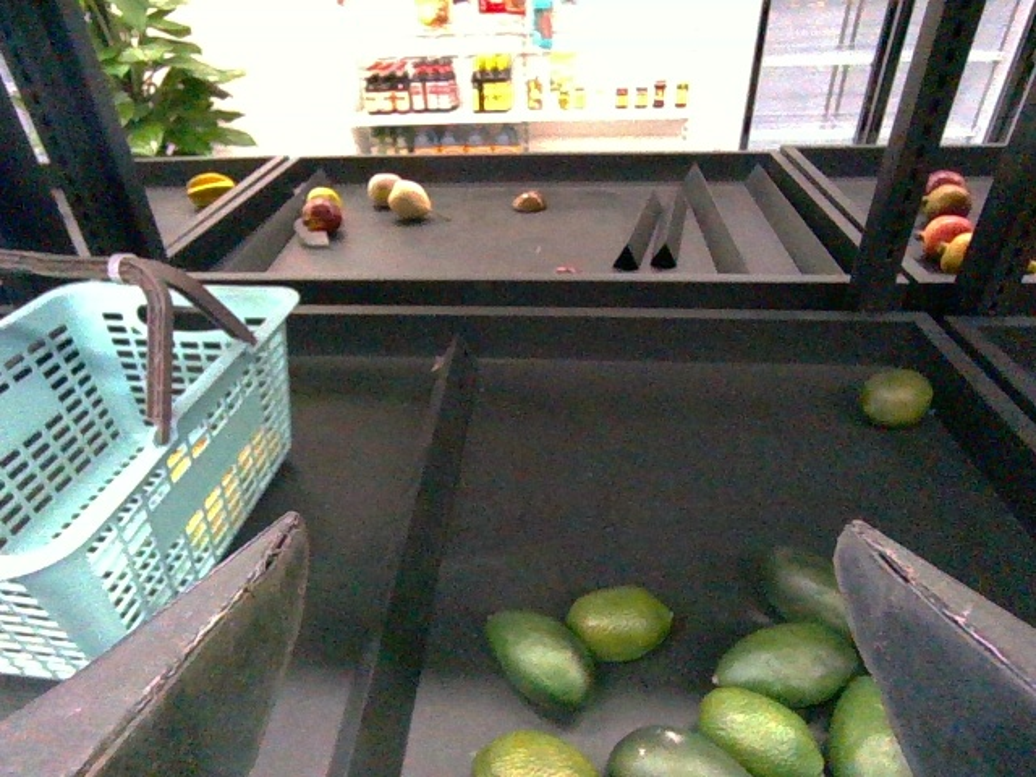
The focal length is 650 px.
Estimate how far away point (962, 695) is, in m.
0.076
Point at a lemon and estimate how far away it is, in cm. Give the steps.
Pixel: (620, 622)
Edge pixels: (588, 646), (650, 594)
Size in the image = sqrt((650 - 588)^2 + (646 - 594)^2) = 81 px
True size ≈ 6.7 cm
Depth = focal length * true size / size in the image = 650 * 6.7 / 81 = 53.8 cm
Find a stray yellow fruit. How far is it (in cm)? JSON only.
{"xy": [408, 201], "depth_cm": 136.4}
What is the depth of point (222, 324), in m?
0.552
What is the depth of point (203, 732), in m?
0.073
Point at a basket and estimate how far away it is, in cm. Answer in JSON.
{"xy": [117, 517], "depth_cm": 42.4}
